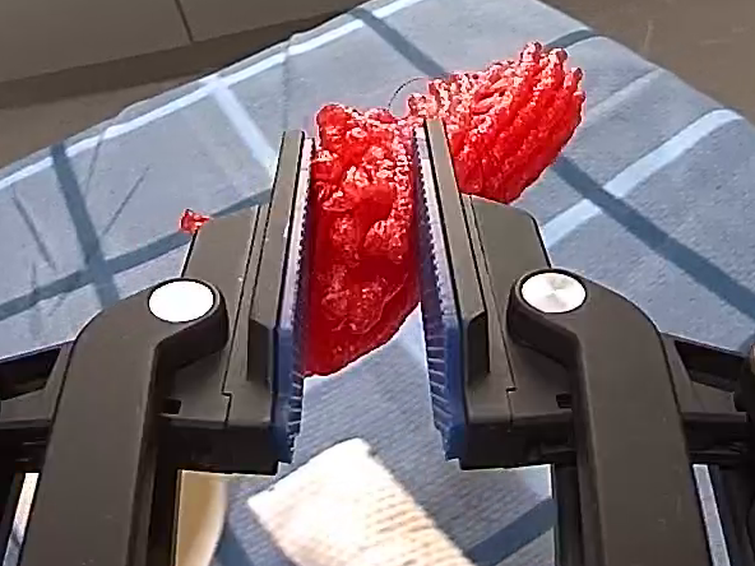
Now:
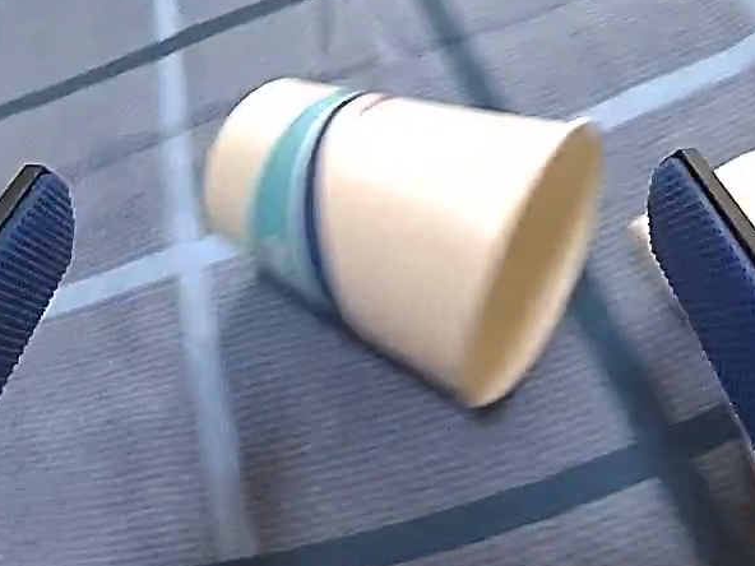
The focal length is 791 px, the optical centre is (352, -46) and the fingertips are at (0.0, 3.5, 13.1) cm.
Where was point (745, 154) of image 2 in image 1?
[343, 442]
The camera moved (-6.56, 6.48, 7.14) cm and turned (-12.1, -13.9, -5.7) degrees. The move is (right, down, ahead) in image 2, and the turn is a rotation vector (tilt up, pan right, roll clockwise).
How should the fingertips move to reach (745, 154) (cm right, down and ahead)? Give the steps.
Same point in image 1: (343, 442)
Lens distortion: too large to triangulate
Estimated depth ≈ 18.9 cm
Right of the camera ≈ 10.6 cm
Down from the camera ≈ 5.4 cm
From the fingertips = (right, down, depth) - fingertips = (10.6, 5.4, 18.9) - (0.0, 3.5, 13.1) = (10.6, 1.9, 5.8) cm
Between the fingers? no
